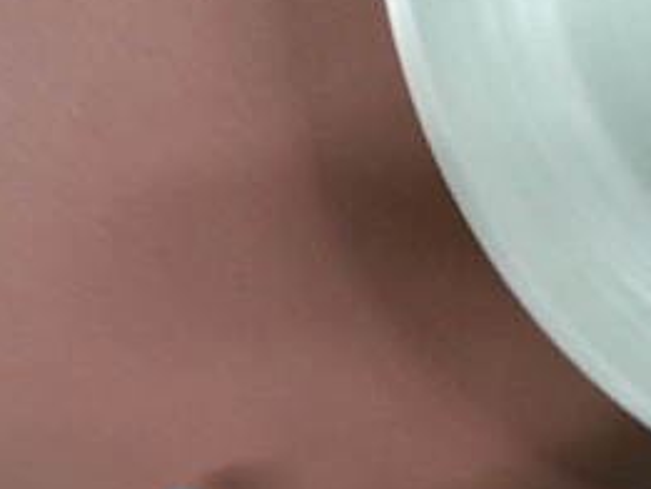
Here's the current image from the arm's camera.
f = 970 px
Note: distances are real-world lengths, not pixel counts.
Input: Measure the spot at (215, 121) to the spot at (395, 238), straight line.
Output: 36 mm
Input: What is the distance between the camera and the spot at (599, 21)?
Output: 155 mm
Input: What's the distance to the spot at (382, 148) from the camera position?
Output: 162 mm
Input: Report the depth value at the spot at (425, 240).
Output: 163 mm
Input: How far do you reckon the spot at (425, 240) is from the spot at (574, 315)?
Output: 32 mm
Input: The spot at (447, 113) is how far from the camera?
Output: 135 mm
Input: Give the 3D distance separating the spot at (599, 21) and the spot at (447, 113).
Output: 37 mm
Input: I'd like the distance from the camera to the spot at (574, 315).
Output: 140 mm
